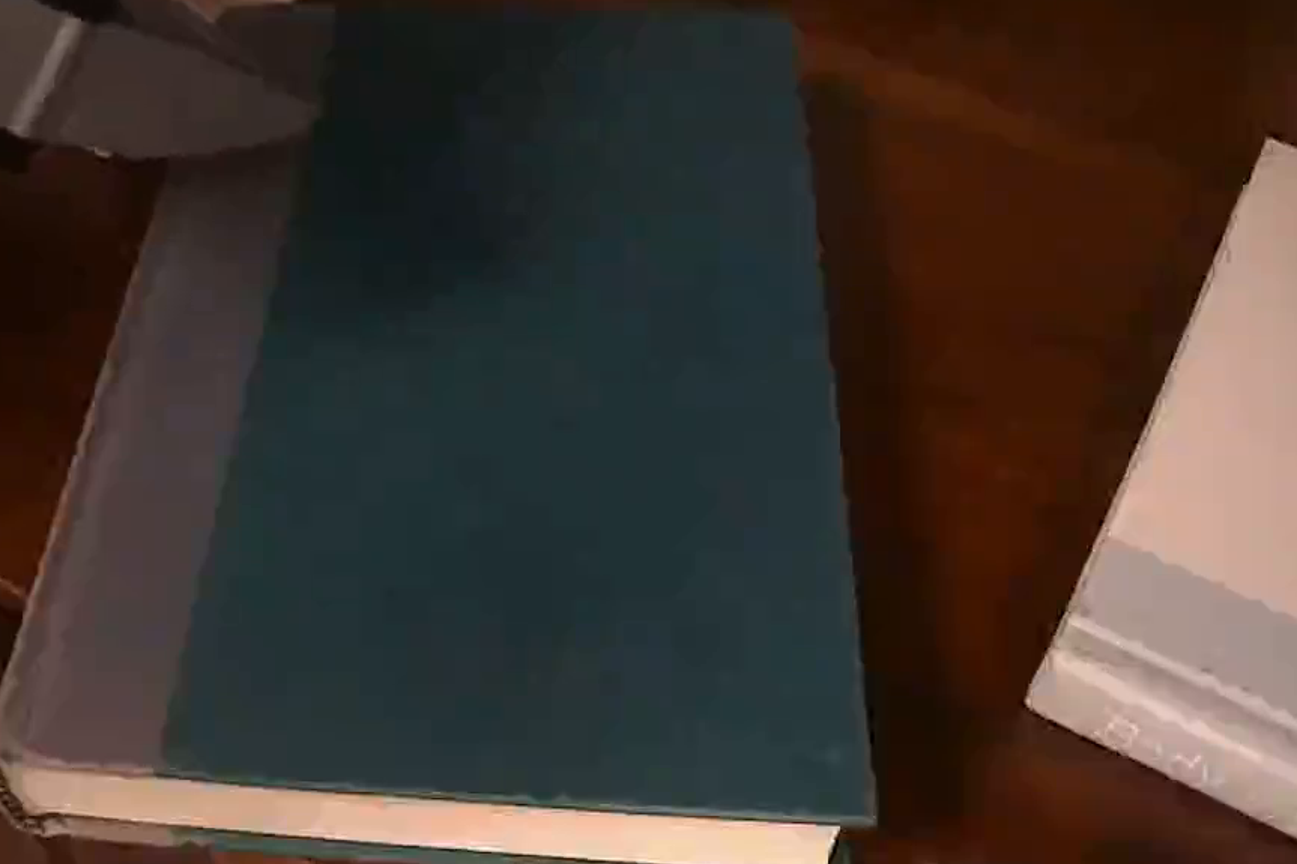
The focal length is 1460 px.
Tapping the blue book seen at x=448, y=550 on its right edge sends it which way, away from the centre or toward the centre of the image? Away from the centre
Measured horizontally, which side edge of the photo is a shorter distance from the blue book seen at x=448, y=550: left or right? Left
